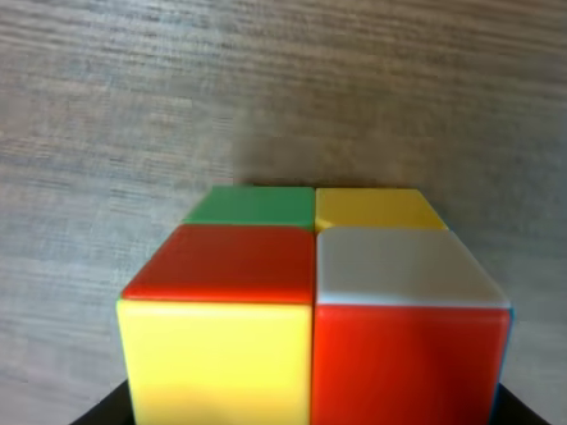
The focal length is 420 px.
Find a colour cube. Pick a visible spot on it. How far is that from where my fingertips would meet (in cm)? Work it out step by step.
Where the fingertips would meet: at (312, 351), depth ~ 9.5 cm
Colour cube: at (277, 348), depth ~ 5.6 cm
Forward = object depth - fingertip depth = 5.6 - 9.5 = -3.9 cm
Right of the fingertips ~ -0.4 cm
Down from the fingertips ~ -1.4 cm
Total distance = sqrt(forward**2 + right**2 + down**2) = sqrt((-3.9)**2 + (-0.4)**2 + (-1.4)**2) = 4.2 cm
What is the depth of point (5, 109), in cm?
10.3
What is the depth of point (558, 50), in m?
0.10
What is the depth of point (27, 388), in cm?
13.3
